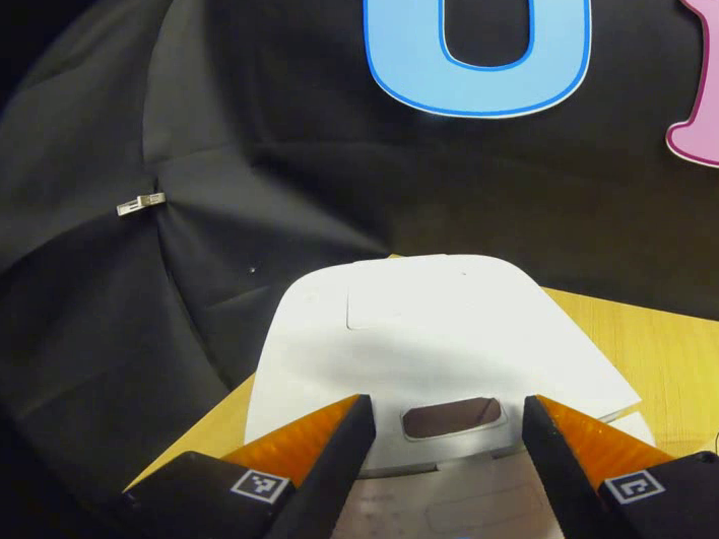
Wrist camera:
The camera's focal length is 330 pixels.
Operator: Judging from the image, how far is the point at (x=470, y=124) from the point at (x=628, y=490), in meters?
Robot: 0.426 m
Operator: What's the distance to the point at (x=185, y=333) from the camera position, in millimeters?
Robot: 694 mm
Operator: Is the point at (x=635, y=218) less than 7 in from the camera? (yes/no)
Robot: no
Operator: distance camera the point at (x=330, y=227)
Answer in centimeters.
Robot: 66.4 cm
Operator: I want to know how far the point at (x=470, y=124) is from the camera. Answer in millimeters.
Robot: 357 mm
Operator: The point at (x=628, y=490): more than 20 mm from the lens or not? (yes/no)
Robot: yes
